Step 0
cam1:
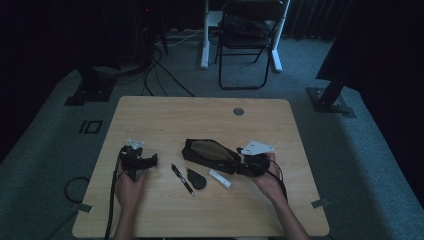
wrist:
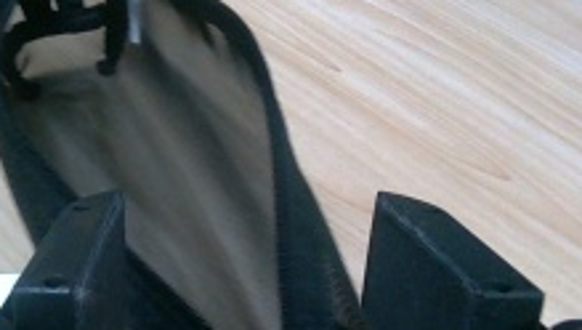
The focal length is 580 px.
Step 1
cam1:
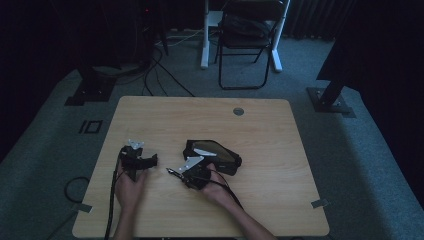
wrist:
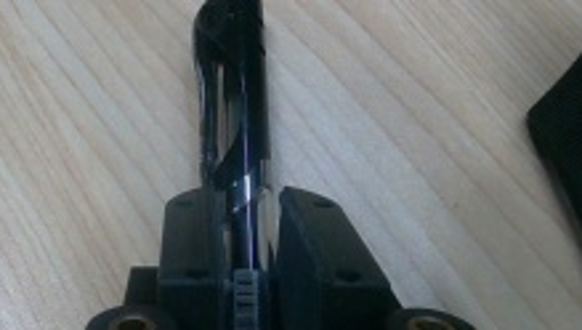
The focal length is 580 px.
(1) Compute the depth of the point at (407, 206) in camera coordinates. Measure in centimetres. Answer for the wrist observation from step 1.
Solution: 12.7 centimetres
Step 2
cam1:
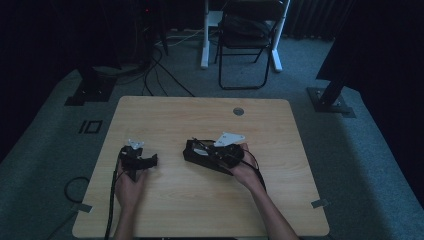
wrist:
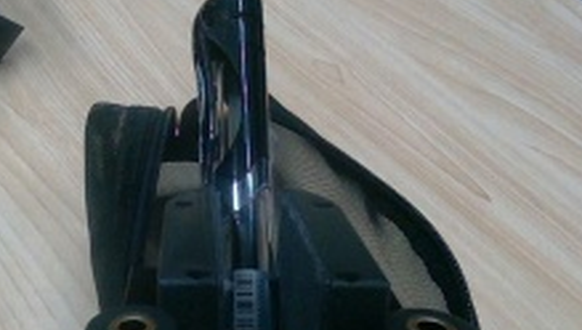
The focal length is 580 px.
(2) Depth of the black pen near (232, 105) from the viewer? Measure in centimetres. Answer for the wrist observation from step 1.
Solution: 10.6 centimetres
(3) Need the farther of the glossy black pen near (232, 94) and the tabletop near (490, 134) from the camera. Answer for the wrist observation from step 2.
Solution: the tabletop
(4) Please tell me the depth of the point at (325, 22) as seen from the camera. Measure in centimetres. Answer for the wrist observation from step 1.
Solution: 14.8 centimetres
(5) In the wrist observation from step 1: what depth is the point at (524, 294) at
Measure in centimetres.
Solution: 12.2 centimetres
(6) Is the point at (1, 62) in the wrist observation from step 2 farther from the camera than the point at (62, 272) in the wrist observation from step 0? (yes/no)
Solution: yes
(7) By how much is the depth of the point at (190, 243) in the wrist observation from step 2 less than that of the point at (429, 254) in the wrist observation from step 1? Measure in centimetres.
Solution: 3.8 centimetres
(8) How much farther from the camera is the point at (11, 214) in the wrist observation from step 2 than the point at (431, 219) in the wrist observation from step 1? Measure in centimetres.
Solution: 9.4 centimetres
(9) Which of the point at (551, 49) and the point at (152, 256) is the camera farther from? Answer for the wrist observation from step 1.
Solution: the point at (551, 49)
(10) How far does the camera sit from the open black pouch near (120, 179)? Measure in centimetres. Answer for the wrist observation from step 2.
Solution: 16.2 centimetres
